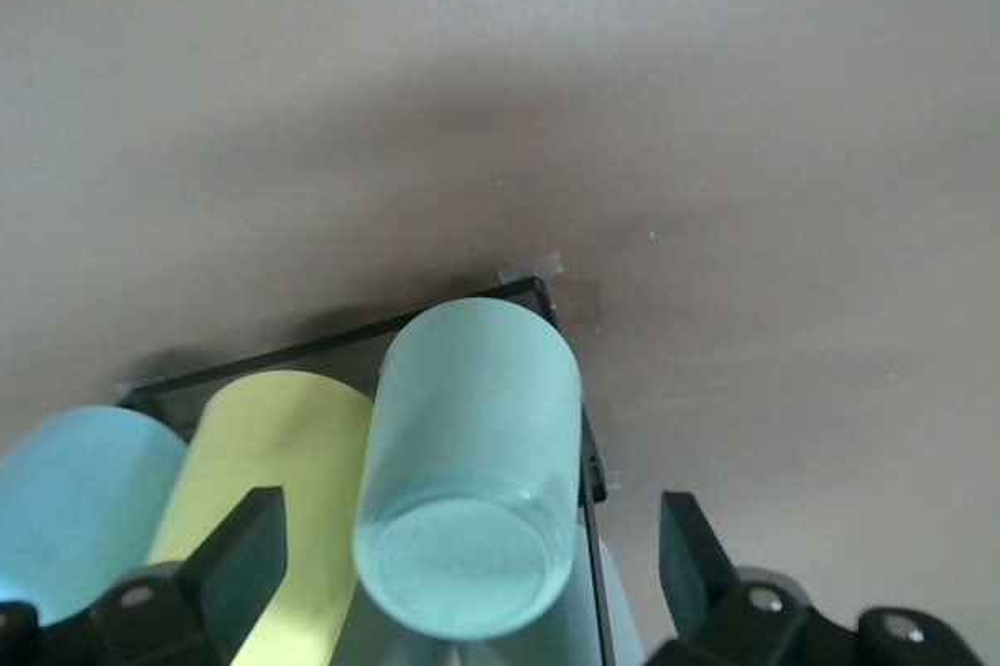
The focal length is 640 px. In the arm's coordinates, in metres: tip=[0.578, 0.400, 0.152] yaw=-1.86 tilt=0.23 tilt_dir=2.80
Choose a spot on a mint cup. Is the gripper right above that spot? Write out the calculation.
Mint cup: pixel (469, 487)
Going straight down, the gripper lands at: (478, 505)
Error right in the picture ≈ -0.001 m
Error up in the picture ≈ 0.008 m
Picture right, in the arm's axes = (cos(yaw), sin(yaw)) = (cos(-1.86), sin(-1.86)) = (-0.285, -0.958)
Picture up, in the arm's axes = (-sin(yaw), cos(yaw)) = (0.958, -0.285)
Move = error right * picture right + error up * picture up = -0.001 * (-0.285, -0.958) + 0.008 * (0.958, -0.285) = (0.008, -0.001) m
New position = tip + move = (0.578, 0.400) + (0.008, -0.001) = (0.586, 0.399) m
Distance to move = sqrt(0.008^2 + (-0.001)^2) = 0.008 m
Lined up (within 0.02 m)? 0.008 < 0.02, so yes
